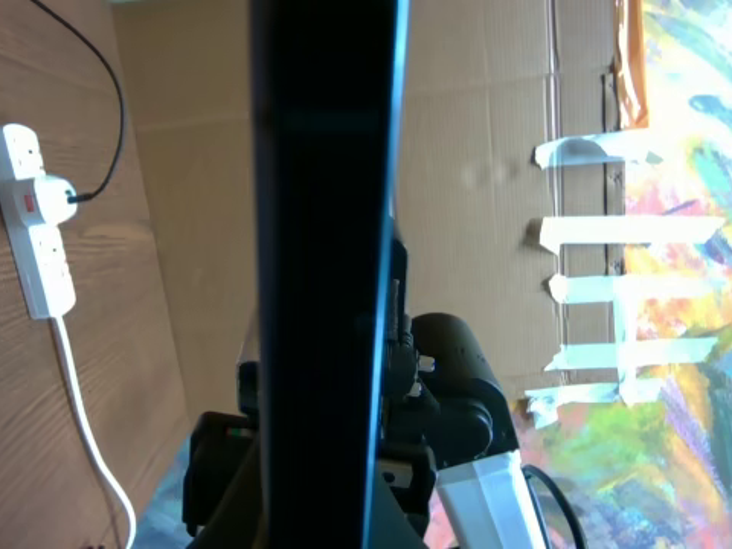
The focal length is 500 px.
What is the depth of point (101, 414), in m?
0.65
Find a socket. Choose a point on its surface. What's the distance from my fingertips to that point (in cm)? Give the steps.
Where the fingertips would meet: pixel (316, 451), depth ≈ 9.5 cm
Socket: pixel (34, 192), depth ≈ 49.2 cm
Ahead = object depth - fingertip depth = 49.2 - 9.5 = 39.7 cm
Right of the fingertips ≈ -28.6 cm
Down from the fingertips ≈ -11.6 cm
Straight-line distance = √(ahead² + right² + down²) = √(39.7² + (-28.6)² + (-11.6)²) = 50.3 cm
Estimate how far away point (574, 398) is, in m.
0.98
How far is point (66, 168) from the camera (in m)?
0.64
